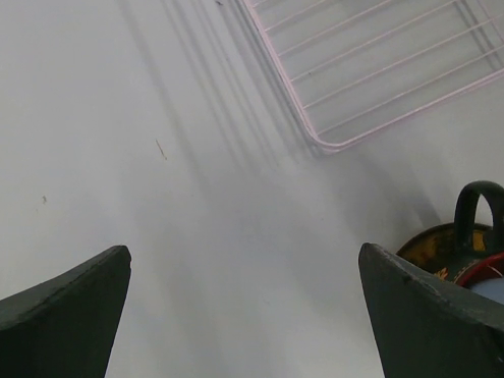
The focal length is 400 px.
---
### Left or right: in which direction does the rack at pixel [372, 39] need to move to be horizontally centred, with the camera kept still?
left

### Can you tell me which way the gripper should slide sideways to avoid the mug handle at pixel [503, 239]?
left

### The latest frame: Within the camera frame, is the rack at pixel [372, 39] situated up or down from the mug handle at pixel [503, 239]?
up

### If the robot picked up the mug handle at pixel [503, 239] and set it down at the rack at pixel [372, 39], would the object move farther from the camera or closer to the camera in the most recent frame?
farther

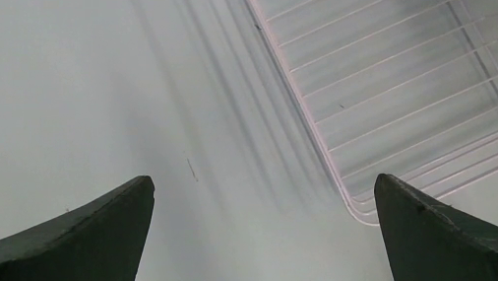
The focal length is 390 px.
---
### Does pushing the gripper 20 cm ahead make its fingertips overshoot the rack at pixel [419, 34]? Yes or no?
no

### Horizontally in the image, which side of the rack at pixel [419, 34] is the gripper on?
left

